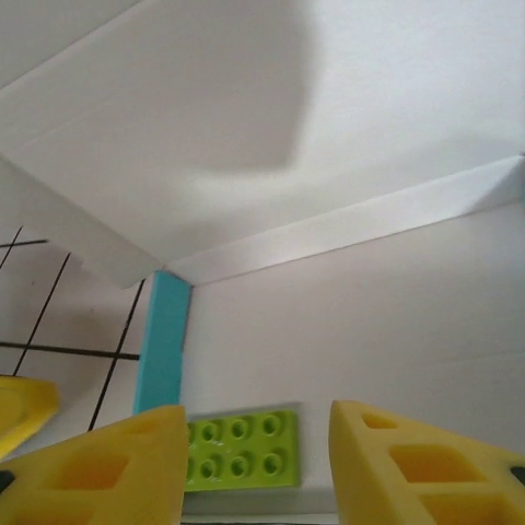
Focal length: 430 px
Query: What is the up/down distance the TCP must travel in the tool frame to align with the green block @ (x=245, y=451)? Use a full sentence.
Result: In the tool frame, the up-or-down offset from the tool line to the green block @ (x=245, y=451) is 0.091 m down.
Query: The green block @ (x=245, y=451), left or right of the fingertips, and how much? Use a full sentence.
Result: Laterally, the green block @ (x=245, y=451) lies away from the gripper tips by 0.003 m to the left.
Query: How far is the green block @ (x=245, y=451) in front of your fingers, counting only the direction they point? Use a full sentence.
Result: The remaining forward travel before the fingers are even with the green block @ (x=245, y=451) is 0.071 m.
